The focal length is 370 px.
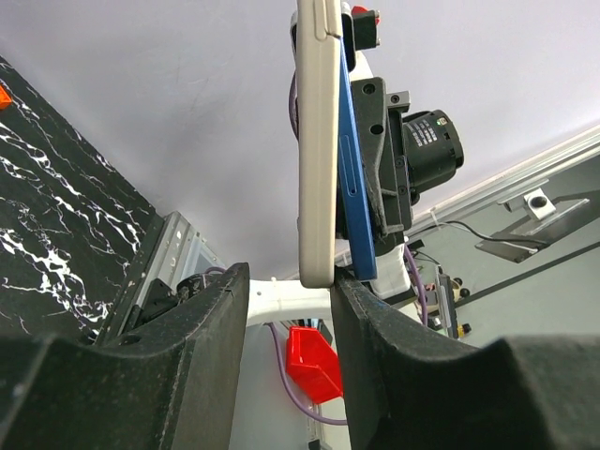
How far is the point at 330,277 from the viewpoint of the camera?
124 mm

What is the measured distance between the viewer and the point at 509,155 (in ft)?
2.341

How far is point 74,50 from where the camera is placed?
553 millimetres

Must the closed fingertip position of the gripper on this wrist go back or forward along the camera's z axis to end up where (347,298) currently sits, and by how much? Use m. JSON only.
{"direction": "back", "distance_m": 0.044}

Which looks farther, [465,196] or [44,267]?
[465,196]

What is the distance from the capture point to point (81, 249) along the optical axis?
49.8cm

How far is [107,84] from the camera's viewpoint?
22.98 inches

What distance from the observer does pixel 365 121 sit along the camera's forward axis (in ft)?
0.736

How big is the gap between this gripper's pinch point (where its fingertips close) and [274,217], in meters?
0.622

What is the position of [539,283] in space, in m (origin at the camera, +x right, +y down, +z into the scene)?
(1.776, 0.401, 2.617)

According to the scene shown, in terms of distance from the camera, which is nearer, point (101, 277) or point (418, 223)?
point (101, 277)

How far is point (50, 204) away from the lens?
1.596ft

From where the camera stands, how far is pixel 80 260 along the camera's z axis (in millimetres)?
488

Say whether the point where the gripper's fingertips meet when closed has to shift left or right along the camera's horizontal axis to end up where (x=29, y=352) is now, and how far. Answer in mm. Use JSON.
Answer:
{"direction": "left", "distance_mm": 22}

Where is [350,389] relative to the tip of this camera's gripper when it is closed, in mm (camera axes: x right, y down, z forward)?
(17, 25, -53)

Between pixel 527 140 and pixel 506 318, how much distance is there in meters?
2.290

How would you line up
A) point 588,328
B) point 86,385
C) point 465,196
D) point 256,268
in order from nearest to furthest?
point 86,385 → point 465,196 → point 256,268 → point 588,328

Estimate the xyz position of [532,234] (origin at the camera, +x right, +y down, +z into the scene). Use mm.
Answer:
(444, 13, 673)

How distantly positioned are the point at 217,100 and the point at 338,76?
544 millimetres

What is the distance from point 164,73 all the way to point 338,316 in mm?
578

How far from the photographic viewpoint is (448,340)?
0.244 feet

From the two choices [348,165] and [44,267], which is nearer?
[348,165]

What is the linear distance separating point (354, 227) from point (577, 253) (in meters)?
3.209

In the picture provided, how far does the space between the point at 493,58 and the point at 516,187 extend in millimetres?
262

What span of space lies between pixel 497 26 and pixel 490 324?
2.513 metres

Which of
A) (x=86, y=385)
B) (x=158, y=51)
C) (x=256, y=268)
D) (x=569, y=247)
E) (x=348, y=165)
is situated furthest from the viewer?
(x=569, y=247)

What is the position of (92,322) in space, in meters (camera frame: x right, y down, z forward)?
(-0.254, 0.119, 0.460)
